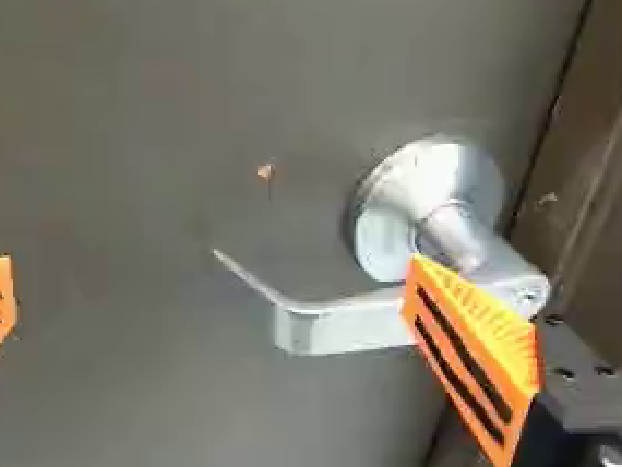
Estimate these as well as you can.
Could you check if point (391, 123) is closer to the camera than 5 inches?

No

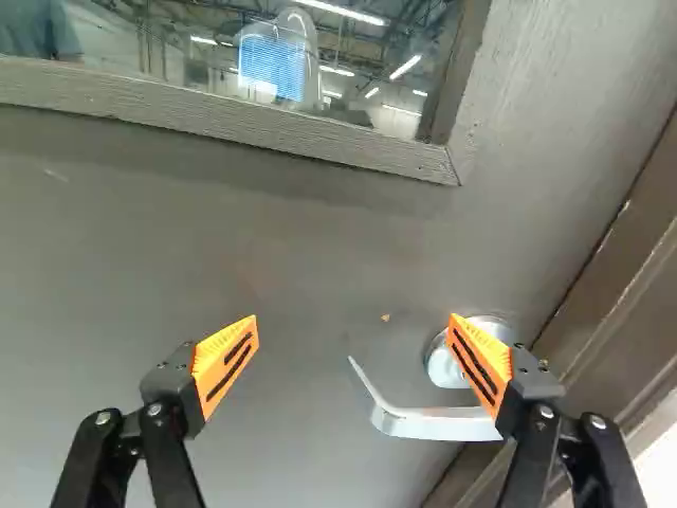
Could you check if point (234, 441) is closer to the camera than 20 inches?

Yes

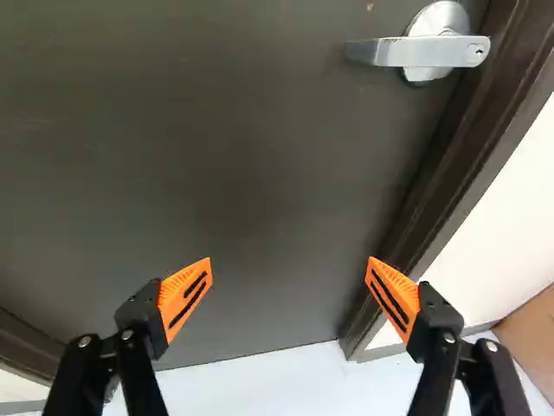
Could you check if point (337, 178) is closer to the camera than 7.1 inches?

No

